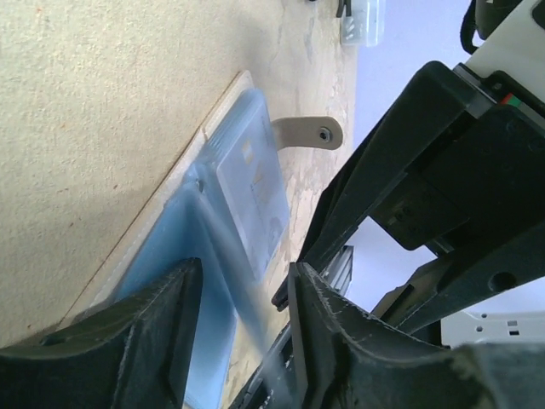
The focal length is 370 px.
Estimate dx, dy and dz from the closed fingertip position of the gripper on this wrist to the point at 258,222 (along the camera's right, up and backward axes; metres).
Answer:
(0.004, 0.015, -0.056)

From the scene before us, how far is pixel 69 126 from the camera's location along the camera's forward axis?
0.097m

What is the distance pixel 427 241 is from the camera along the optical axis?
0.194 metres

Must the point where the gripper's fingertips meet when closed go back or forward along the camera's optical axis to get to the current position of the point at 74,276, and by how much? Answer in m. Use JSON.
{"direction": "back", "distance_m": 0.046}

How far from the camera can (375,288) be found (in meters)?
0.742

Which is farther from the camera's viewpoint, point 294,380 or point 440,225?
point 294,380

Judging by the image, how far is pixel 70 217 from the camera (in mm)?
99

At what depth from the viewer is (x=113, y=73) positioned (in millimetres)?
111

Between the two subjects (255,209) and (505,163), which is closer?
(505,163)

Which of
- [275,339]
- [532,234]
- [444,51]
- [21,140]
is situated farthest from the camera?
[444,51]

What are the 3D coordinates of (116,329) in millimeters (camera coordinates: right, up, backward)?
(-33, -26, -76)

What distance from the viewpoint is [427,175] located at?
16.9cm

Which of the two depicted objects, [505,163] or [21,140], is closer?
[21,140]

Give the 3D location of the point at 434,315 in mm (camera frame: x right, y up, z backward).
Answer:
(68, -47, -156)

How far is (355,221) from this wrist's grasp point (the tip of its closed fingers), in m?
0.053

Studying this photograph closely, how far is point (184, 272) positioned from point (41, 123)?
0.199 feet

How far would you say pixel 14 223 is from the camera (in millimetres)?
84

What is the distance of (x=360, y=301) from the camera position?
755 mm

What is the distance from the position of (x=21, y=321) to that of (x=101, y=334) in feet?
0.102

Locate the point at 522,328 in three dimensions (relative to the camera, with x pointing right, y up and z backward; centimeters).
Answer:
(24.2, -12.0, -36.0)

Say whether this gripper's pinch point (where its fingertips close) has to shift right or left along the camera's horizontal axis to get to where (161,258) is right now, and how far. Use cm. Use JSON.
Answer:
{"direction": "left", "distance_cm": 2.9}

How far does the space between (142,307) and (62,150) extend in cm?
4.7

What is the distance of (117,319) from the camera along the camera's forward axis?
8.2 centimetres

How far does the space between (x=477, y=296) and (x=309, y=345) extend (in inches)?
3.84

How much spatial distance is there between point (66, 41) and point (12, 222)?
49mm

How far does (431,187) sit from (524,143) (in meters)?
0.043

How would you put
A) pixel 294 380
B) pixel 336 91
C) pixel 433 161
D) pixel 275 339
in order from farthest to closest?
pixel 336 91, pixel 294 380, pixel 275 339, pixel 433 161
